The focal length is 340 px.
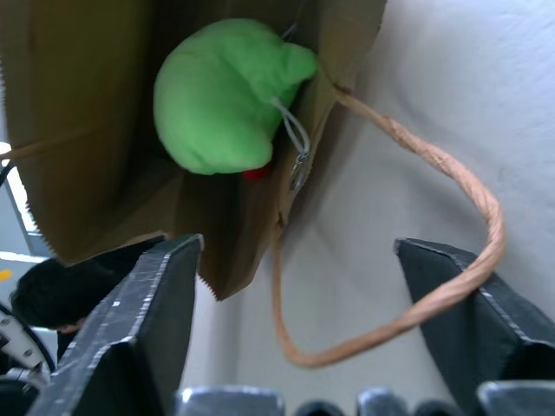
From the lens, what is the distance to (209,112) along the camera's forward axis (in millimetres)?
161

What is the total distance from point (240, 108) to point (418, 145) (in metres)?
0.089

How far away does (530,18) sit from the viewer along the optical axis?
3.66 inches

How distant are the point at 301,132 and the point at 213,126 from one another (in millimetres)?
43

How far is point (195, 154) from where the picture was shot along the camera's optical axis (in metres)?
0.169

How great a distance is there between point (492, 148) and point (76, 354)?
0.110 m

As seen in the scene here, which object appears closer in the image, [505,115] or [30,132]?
[505,115]

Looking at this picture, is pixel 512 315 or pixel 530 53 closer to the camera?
pixel 512 315

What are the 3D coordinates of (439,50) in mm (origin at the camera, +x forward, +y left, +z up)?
(117, -57, 54)

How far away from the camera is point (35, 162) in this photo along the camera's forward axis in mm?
166

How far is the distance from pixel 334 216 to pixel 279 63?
0.077m

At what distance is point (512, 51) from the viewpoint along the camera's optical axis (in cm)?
9.5

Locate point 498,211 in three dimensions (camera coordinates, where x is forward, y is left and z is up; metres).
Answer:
(0.082, -0.055, -0.001)

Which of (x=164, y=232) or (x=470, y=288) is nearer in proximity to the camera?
(x=470, y=288)

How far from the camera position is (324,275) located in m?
0.158

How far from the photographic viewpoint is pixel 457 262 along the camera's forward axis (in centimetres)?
7.5

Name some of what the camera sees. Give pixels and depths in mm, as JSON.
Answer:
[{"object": "light-green plush toy", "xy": [227, 96], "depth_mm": 162}]

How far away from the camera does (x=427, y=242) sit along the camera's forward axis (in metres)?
0.092
